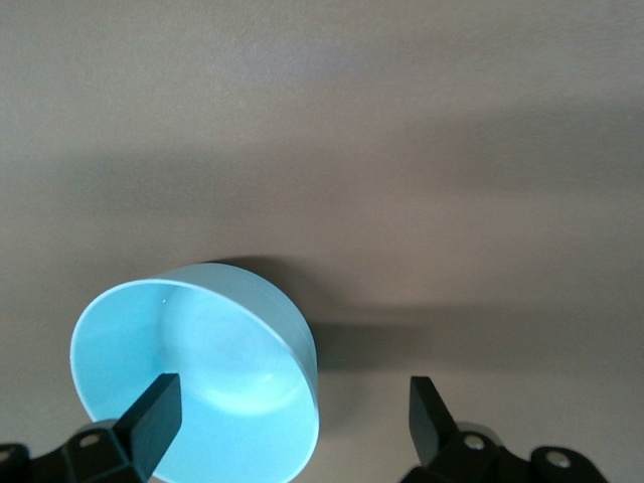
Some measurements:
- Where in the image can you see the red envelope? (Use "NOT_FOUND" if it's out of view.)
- NOT_FOUND
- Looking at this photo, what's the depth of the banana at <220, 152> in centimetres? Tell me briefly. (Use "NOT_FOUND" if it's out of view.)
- NOT_FOUND
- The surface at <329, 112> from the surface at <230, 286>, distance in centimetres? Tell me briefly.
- Measured in 3D, the distance from the surface at <329, 112> to the surface at <230, 286> is 8.4 cm.
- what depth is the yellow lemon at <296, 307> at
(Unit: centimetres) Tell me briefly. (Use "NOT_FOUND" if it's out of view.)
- NOT_FOUND
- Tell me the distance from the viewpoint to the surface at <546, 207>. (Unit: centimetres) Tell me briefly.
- Seen from the camera, the surface at <546, 207> lies at a depth of 15.9 cm.
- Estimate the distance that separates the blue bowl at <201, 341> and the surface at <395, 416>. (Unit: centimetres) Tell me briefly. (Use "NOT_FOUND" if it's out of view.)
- The blue bowl at <201, 341> and the surface at <395, 416> are 11.5 cm apart.
